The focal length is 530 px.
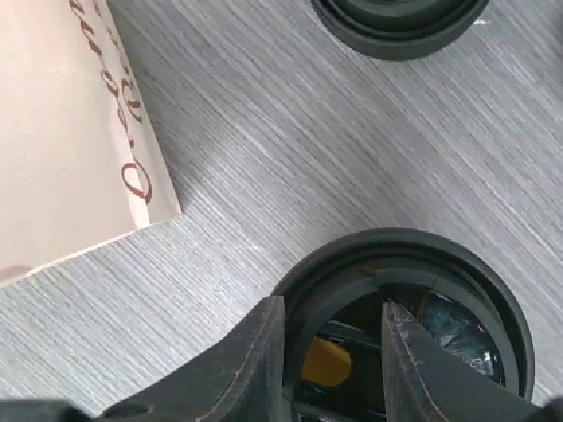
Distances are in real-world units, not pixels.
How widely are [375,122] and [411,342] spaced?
0.17m

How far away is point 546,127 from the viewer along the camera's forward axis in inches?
9.81

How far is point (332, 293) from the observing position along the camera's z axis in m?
0.15

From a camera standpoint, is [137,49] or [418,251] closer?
[418,251]

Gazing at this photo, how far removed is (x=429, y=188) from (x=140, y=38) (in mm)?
155

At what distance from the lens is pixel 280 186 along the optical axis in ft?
0.86

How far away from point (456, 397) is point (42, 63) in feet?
0.48

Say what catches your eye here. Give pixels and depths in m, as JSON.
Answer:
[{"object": "table", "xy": [245, 159], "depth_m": 0.263}]

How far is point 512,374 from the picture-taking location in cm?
15.7

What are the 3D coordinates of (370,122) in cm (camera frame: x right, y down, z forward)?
(4.3, -4.3, 25.6)

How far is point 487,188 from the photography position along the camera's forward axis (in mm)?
254

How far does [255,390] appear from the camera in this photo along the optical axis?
0.339 ft

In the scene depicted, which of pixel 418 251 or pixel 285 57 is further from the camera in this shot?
pixel 285 57

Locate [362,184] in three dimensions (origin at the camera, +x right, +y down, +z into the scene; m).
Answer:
(0.040, -0.013, 0.260)

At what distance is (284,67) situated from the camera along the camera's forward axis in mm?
257

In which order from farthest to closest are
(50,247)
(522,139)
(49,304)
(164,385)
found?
(49,304) > (522,139) > (50,247) > (164,385)

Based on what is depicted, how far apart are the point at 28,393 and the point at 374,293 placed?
0.718 feet

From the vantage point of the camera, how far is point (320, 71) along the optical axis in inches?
10.08
